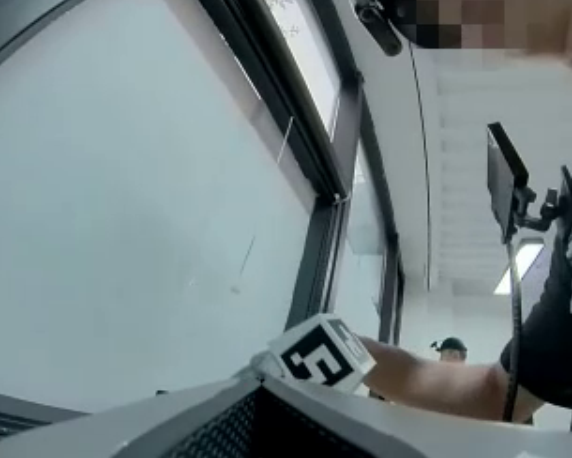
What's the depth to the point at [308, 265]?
84.2 cm
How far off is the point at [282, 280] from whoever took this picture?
75.1 cm
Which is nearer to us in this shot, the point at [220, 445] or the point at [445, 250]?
the point at [220, 445]
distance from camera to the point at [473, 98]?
138.3 cm
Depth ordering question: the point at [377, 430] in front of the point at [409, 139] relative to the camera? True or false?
true
